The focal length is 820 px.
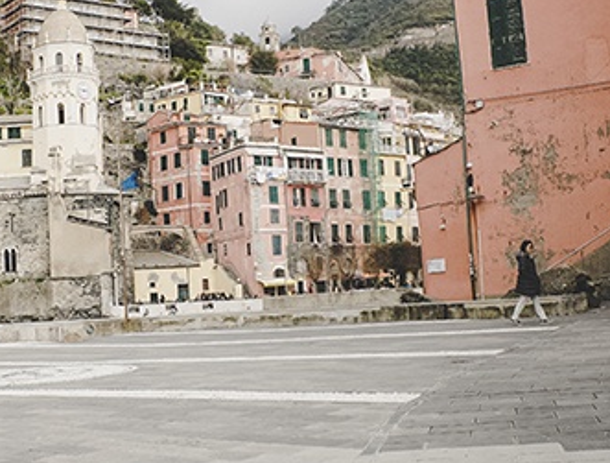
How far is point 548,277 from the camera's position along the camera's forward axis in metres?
19.3

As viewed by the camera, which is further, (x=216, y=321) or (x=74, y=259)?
(x=74, y=259)

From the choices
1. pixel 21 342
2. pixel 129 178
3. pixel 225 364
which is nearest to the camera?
pixel 225 364

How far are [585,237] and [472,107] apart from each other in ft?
13.8

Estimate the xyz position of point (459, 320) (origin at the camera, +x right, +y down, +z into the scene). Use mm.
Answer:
(2854, 1638, 15612)

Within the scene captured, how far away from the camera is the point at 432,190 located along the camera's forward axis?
2220 centimetres

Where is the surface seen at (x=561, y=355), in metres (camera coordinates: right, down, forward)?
(2.54, 1.23, 8.49)

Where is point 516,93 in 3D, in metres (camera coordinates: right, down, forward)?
(5.16, -3.40, 20.51)

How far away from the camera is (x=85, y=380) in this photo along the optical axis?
917cm

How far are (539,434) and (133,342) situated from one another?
1244 cm

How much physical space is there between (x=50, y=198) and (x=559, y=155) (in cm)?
3707

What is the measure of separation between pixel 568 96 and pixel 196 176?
4973cm

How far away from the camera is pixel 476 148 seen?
2104 centimetres

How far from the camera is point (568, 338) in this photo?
10.3 metres

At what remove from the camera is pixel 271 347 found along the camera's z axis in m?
12.3

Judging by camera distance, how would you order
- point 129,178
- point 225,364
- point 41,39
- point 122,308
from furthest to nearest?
point 129,178, point 41,39, point 122,308, point 225,364

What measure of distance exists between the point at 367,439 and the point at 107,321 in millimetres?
16196

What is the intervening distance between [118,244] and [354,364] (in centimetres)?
4440

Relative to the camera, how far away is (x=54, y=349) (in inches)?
616

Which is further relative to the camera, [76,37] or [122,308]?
[76,37]

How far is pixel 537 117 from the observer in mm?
20264

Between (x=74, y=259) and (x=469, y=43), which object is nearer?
(x=469, y=43)

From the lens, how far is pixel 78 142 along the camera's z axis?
60.6 metres
